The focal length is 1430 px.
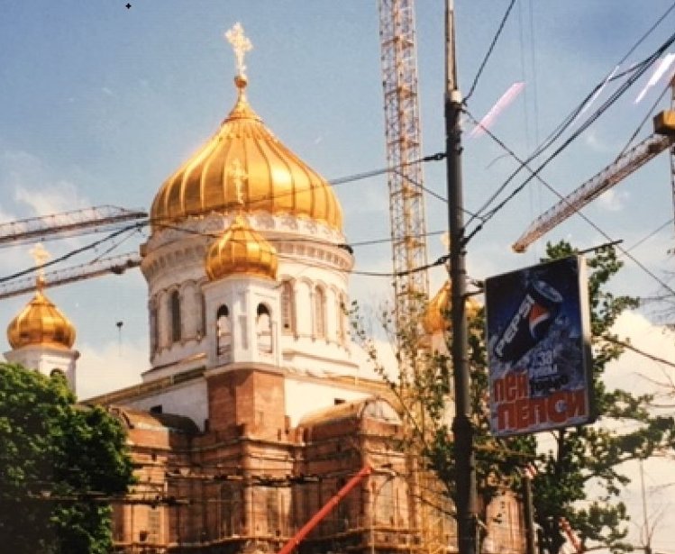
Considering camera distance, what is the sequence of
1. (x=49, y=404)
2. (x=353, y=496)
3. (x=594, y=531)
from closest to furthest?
(x=594, y=531) → (x=49, y=404) → (x=353, y=496)

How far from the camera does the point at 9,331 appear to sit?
5969 centimetres

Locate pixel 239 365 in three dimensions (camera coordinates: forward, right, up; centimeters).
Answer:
(5181, -355, -319)

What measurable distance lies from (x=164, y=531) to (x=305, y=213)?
15.3 meters

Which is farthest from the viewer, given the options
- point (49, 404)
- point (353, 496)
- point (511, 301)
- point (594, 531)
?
point (353, 496)

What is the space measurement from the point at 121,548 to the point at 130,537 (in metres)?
0.71

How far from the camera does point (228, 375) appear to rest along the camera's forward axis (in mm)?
52156

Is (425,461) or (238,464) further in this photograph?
(238,464)

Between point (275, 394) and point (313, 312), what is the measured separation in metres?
6.61

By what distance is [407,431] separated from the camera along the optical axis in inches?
1636

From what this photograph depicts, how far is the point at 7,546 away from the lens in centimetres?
3859

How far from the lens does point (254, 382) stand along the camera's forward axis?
51.8 metres

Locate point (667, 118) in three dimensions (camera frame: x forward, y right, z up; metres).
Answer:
(20.39, 4.69, 2.26)

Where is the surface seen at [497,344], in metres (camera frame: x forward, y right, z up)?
(17.66, 1.96, -0.83)

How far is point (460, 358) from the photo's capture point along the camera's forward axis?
693 inches

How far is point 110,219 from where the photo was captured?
5672 cm

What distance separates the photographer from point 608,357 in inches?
1304

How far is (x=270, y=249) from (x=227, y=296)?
2627 mm

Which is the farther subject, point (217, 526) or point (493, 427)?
point (217, 526)

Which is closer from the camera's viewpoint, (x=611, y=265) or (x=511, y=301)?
(x=511, y=301)

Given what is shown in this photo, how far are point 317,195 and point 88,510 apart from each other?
22.8 meters

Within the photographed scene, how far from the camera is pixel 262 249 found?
5381 centimetres

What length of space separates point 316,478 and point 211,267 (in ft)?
45.7
